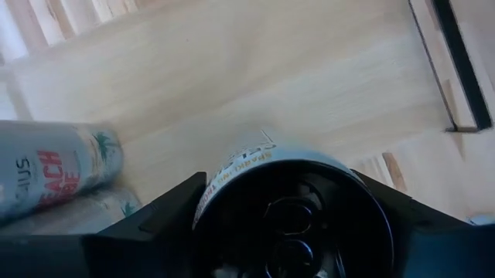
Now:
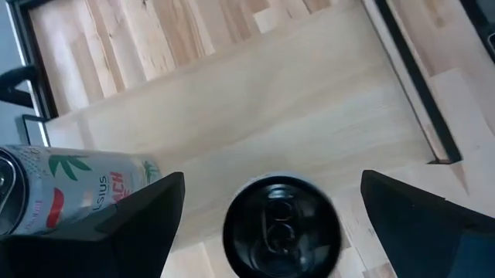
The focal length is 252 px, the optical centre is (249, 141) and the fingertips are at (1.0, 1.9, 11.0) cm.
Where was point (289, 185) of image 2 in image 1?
[306, 174]
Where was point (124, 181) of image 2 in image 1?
[64, 162]
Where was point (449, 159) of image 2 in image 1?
[477, 126]
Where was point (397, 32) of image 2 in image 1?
out of view
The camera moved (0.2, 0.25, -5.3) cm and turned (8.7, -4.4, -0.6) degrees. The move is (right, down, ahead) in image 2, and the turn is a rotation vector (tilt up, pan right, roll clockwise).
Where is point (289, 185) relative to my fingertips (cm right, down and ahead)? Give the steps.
Same point in image 1: (306, 174)
Lens distortion: small
Without the rotation = (306, 174) rotated by (-8.7, 4.4, 0.6) degrees = (328, 216)
Disparity in x = 328 - 289 = 39 px
Pixels from centre = 328 - 249 = 79 px
Depth = (focal length · move right - pixels from centre · move ahead) / disparity = (252 · 0.2 - 79 · (-5.3)) / 39 = (50.4 - (-418.7)) / 39 = 469.1 / 39 = 12.0 cm
Right of the camera = (x - centre x) · depth / focal length = (289 - 249) · 12.0 / 252 = 1.9 cm
Down from the camera = (y - centre y) · depth / focal length = (185 - 141) · 12.0 / 252 = 2.1 cm
Offset = (right, down, depth) - fingertips = (1.9, 2.1, 12.0) - (1.0, 1.9, 11.0) = (0.9, 0.2, 1.0) cm
Would closing now pinch that exact spot? maybe
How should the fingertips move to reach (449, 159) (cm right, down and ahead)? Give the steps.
Same point in image 1: (477, 126)
Lens distortion: small
Without the rotation = (477, 126) rotated by (-8.7, 4.4, 0.6) degrees = (516, 167)
Disparity in x = 516 - 449 = 67 px
Pixels from centre = 516 - 249 = 267 px
Depth = (focal length · move right - pixels from centre · move ahead) / disparity = (252 · 0.2 - 267 · (-5.3)) / 67 = (50.4 - (-1415.1)) / 67 = 1465.5 / 67 = 21.9 cm
Right of the camera ≈ 17.7 cm
Down from the camera ≈ 1.6 cm
Offset = (right, down, depth) - fingertips = (17.7, 1.6, 21.9) - (1.0, 1.9, 11.0) = (16.7, -0.3, 10.9) cm
Would closing now pinch that exact spot? no
